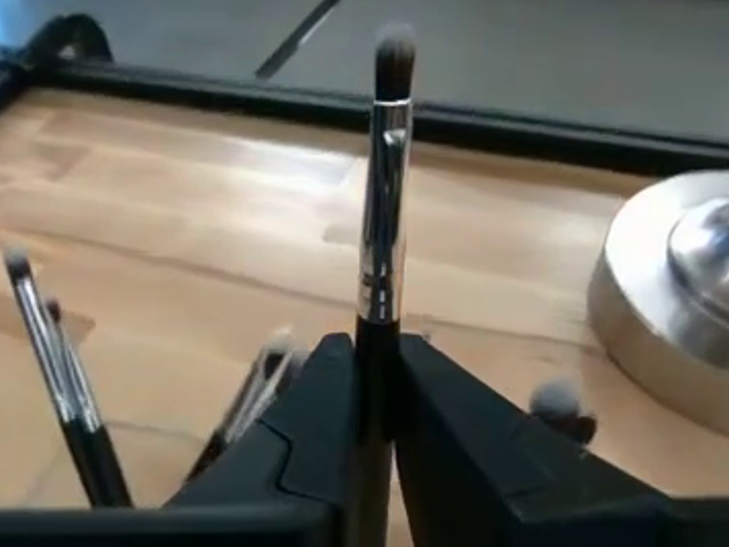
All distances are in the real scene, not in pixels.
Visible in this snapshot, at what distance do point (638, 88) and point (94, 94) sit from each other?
6.121ft

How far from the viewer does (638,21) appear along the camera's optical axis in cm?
228.6

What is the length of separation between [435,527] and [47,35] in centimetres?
51.6

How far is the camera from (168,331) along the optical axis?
31.8cm

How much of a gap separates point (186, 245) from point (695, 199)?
255 millimetres

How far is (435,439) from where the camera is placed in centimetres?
8.1

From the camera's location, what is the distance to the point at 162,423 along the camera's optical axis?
0.28 meters

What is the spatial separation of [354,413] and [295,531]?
1.74 inches

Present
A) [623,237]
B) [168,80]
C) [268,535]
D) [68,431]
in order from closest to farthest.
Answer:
[268,535], [68,431], [623,237], [168,80]

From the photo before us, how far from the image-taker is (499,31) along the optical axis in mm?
2292

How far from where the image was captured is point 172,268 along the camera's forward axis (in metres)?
0.35

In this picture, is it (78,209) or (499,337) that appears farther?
(78,209)

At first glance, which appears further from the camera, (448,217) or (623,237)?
(448,217)

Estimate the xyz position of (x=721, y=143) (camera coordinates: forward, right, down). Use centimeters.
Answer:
(37.2, 19.5, -7.1)

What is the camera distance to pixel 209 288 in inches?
13.25

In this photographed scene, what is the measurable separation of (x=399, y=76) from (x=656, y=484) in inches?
8.42

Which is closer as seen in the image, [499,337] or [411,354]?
[411,354]

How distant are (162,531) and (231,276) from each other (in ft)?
1.03

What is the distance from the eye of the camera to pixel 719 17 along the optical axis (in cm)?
227.1

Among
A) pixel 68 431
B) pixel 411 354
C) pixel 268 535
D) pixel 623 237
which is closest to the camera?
pixel 268 535

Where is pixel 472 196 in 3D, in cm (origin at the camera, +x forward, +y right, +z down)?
(37.4, 5.9, -4.3)

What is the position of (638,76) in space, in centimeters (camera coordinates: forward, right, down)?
(204.0, 82.3, -59.7)

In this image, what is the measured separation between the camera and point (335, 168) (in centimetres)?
39.9
